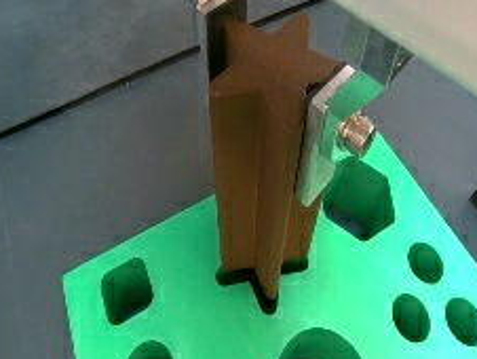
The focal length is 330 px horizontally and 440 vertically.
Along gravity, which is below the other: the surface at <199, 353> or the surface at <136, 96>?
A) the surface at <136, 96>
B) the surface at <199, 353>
A) the surface at <136, 96>
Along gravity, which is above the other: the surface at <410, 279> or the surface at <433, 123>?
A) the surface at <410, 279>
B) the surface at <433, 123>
A) the surface at <410, 279>
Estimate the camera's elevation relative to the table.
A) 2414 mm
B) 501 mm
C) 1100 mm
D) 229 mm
D) 229 mm
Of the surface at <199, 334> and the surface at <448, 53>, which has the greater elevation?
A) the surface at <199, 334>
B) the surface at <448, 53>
B) the surface at <448, 53>
